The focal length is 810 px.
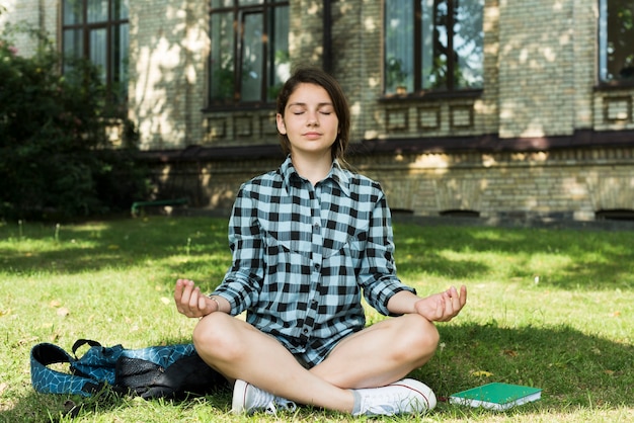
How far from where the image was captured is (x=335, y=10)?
1491cm

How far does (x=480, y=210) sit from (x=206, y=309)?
432 inches

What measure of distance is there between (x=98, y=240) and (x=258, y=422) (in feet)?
25.6

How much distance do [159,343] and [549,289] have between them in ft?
11.6

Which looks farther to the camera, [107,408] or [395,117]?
[395,117]

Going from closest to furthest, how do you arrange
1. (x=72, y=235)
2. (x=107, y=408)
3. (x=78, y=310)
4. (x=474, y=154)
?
(x=107, y=408), (x=78, y=310), (x=72, y=235), (x=474, y=154)

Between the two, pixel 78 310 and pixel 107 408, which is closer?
pixel 107 408

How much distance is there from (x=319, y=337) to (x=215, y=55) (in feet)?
45.4

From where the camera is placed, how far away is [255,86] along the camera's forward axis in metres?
16.2

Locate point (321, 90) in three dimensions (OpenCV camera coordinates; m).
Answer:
(0.02, -0.53, 3.57)

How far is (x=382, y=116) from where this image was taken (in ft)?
48.1

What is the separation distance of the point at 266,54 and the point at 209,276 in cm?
963

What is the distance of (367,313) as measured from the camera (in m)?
5.52

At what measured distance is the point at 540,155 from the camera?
13109 mm

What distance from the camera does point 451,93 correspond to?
554 inches

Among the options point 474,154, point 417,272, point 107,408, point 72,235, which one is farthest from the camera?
point 474,154

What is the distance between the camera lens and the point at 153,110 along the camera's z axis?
16.8 meters

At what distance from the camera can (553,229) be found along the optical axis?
1177 cm

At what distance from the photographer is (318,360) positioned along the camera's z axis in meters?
3.45

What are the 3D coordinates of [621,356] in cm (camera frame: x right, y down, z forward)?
(162, 78, 432)

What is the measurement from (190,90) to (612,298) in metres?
11.9

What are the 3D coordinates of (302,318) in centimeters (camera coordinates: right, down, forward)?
(-6, 45, 340)

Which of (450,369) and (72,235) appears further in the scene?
(72,235)
